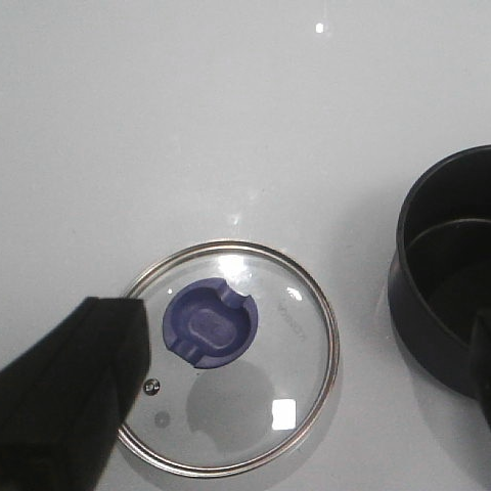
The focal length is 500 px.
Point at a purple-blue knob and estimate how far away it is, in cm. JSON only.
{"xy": [209, 319], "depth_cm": 32.7}
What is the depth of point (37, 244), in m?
0.411
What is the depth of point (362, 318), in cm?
38.3
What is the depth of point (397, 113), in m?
0.504
